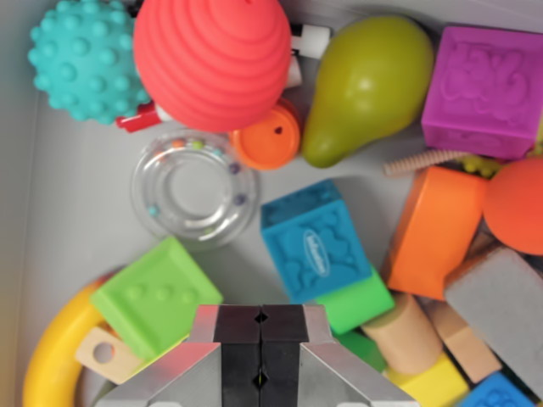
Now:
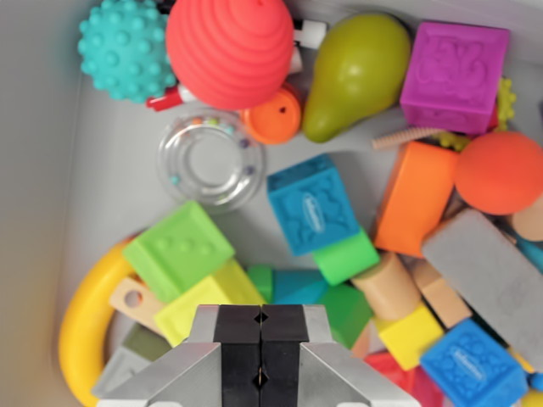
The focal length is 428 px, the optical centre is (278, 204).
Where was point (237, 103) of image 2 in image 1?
[221, 123]
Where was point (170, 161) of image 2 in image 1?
[147, 189]
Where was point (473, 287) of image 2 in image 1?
[508, 341]
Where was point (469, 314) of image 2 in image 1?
[499, 367]
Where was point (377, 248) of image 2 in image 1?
[391, 291]
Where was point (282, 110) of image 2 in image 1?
[278, 131]
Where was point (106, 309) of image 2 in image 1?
[73, 364]
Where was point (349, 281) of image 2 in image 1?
[359, 328]
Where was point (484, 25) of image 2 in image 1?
[523, 28]
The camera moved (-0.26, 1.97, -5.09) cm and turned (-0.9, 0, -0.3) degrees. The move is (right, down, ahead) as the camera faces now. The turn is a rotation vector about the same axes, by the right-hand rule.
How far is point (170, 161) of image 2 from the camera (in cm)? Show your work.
Match in image 1: (147, 189)
Lens distortion: small
Without the rotation = (147, 189) rotated by (0.9, 0, 0.3) degrees = (147, 182)
Parallax in x = 147 - 170 = -23 px
Pixels from centre = 147 - 278 = -131 px
Depth = (focal length · move right - pixels from centre · move ahead) / parallax = (428 · (-0.26) - (-131) · (-5.09)) / (-23) = (-111.28 - 666.79) / (-23) = -778.07 / (-23) = 33.8 cm
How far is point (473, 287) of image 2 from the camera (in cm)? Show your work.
Match in image 1: (508, 341)
Lens distortion: small
Without the rotation = (508, 341) rotated by (0.9, 0, 0.3) degrees = (506, 335)
Parallax in y = 335 - 287 = 48 px
Pixels from centre = 335 - 204 = 131 px
Depth = (focal length · move down - pixels from centre · move ahead) / parallax = (428 · 1.97 - 131 · (-5.09)) / 48 = (843.16 - (-666.79)) / 48 = 1509.95 / 48 = 31.5 cm
